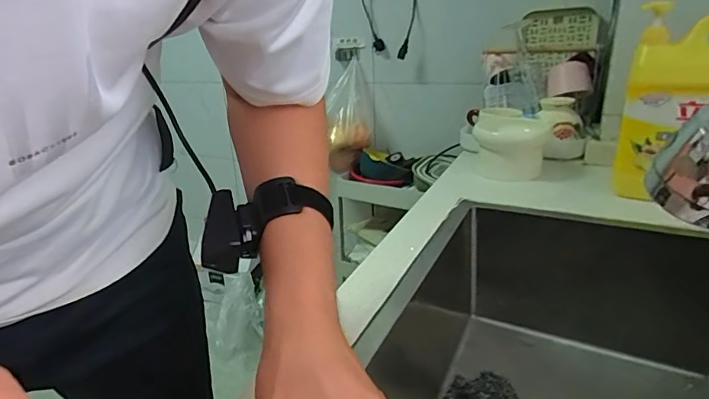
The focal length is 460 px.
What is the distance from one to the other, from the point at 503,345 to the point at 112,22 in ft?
2.623

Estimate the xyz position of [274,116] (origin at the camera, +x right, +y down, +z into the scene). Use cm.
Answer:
(-7.3, -7.4, 40.6)

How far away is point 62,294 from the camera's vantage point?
41.6cm

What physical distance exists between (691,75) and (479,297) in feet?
1.449

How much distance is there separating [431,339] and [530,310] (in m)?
0.186

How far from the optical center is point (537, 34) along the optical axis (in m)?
1.243

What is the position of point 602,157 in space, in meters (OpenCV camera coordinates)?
(0.454, -0.079, 0.933)

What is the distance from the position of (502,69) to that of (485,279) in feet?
1.937

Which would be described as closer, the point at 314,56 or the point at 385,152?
the point at 314,56

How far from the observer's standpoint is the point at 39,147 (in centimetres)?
21.7

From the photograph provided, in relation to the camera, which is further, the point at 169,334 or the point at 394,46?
the point at 394,46

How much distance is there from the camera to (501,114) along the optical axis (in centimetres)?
100.1

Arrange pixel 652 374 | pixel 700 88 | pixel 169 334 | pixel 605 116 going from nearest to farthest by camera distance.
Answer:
pixel 169 334 → pixel 700 88 → pixel 652 374 → pixel 605 116

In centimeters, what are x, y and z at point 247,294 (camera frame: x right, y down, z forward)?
(-40.6, 35.4, 170.5)

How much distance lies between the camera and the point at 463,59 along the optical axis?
129.9cm

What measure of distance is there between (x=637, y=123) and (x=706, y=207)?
554 mm

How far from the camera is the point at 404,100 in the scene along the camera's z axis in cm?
145.5

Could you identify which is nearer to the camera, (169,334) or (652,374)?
(169,334)

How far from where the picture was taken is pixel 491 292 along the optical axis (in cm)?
83.8

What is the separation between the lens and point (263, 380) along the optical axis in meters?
0.272

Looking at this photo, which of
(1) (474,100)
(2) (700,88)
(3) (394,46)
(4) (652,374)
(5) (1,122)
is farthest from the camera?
(3) (394,46)

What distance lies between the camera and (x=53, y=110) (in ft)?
0.671

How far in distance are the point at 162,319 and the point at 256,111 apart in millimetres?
254
